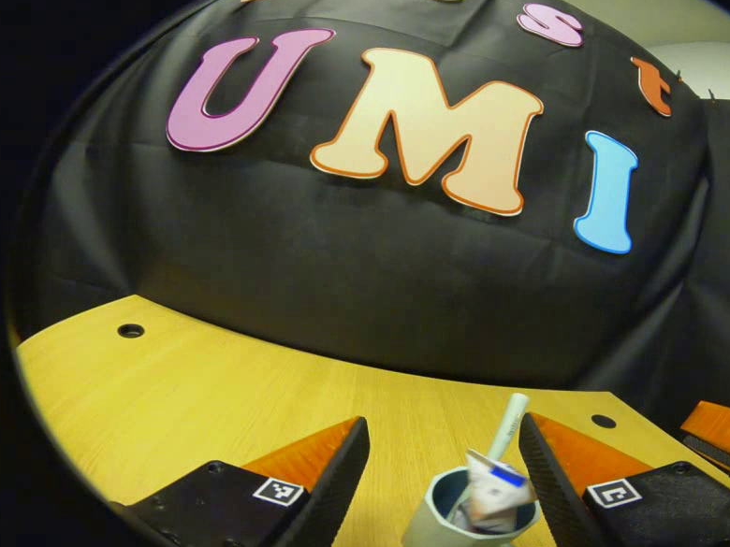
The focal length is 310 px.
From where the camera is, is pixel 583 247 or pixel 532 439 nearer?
pixel 532 439

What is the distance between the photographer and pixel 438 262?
462 millimetres

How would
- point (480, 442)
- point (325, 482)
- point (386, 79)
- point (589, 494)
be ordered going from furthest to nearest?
point (386, 79) → point (480, 442) → point (325, 482) → point (589, 494)

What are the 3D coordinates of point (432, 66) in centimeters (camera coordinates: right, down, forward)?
(8.1, -41.7, 40.2)

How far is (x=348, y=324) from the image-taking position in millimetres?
492

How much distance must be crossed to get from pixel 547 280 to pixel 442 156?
0.306m

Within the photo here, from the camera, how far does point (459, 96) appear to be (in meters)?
0.410

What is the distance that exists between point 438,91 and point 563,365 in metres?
0.643

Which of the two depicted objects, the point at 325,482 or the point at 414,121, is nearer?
the point at 325,482

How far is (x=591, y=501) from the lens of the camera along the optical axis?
0.041 m

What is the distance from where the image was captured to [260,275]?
1.586 feet

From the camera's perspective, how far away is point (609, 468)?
5.6cm

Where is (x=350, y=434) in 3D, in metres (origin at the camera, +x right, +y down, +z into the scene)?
(-0.011, 0.081, 0.118)

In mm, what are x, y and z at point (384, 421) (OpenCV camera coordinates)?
(13, 205, 330)

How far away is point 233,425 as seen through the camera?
0.265m

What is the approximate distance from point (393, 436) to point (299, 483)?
264 millimetres

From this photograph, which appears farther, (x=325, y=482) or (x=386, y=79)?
(x=386, y=79)

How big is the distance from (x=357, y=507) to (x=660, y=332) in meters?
0.754

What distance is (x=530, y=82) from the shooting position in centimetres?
39.7

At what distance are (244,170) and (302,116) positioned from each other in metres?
0.134

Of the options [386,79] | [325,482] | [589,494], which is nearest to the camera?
[589,494]

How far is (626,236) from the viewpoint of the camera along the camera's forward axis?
425mm

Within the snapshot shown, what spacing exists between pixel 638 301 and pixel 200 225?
89.8 centimetres
